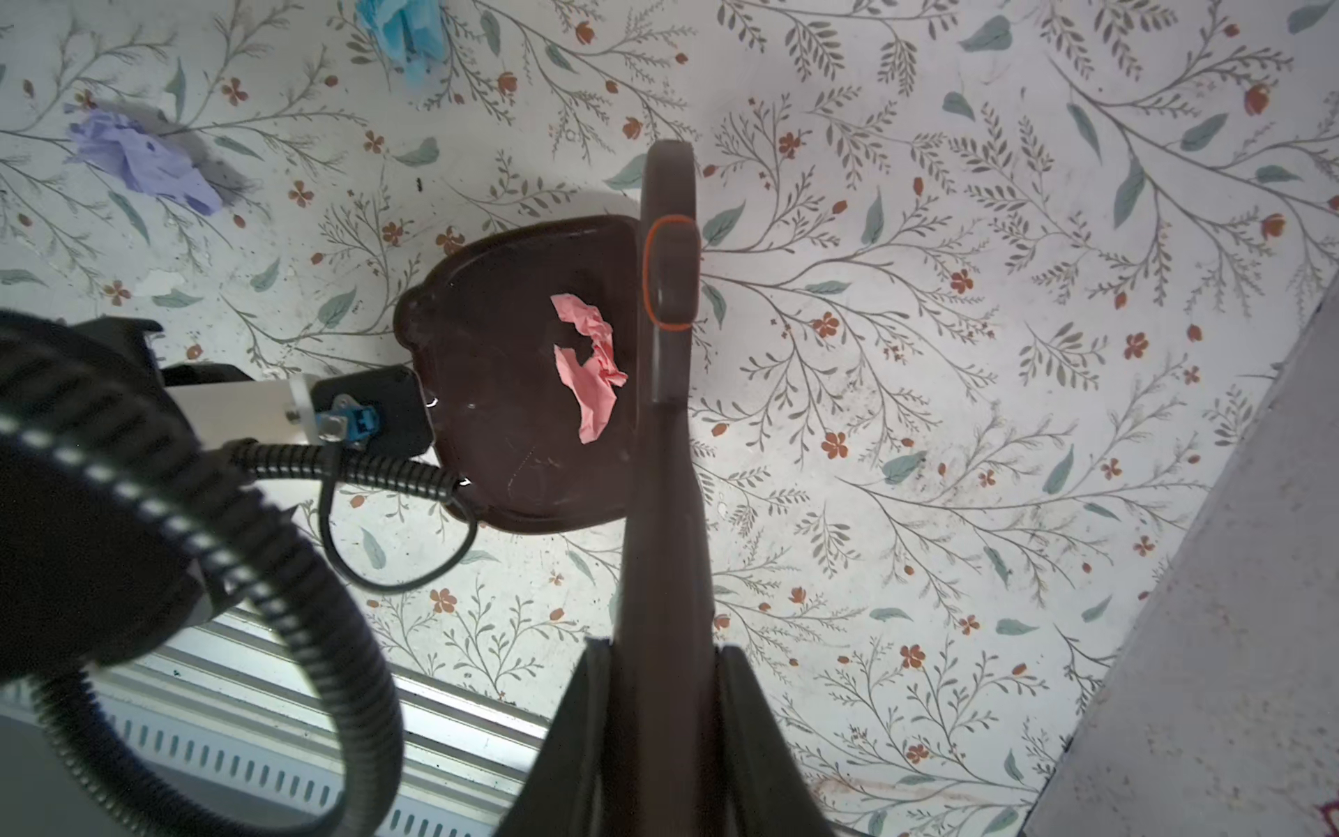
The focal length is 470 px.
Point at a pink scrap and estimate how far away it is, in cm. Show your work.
Location: (591, 363)
Edge pixels: (559, 373), (613, 355)
Apparent size = sqrt((613 - 559)**2 + (373 - 355)**2) = 57 px
Real size ~ 3.1 cm
Distance from the camera = focal length * real size / apparent size = 470 * 3.1 / 57 = 25.6 cm
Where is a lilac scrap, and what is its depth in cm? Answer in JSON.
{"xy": [146, 160], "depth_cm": 27.0}
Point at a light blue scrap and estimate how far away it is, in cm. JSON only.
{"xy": [406, 29], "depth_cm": 26.6}
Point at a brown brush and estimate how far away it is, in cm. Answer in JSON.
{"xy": [667, 471], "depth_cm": 12.4}
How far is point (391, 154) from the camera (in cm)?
28.6
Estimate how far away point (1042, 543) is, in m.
0.331
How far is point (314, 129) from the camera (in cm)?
28.3
